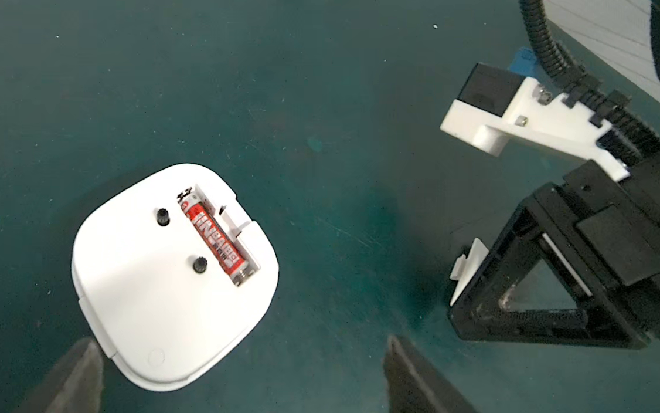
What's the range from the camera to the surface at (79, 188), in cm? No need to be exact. 21 centimetres
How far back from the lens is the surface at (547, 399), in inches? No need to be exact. 11 inches
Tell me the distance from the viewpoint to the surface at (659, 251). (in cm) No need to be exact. 18 centimetres
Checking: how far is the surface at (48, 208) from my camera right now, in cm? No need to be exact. 20 centimetres
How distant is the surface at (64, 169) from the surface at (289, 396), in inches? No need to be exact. 7 inches
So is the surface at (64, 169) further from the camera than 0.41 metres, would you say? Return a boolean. False
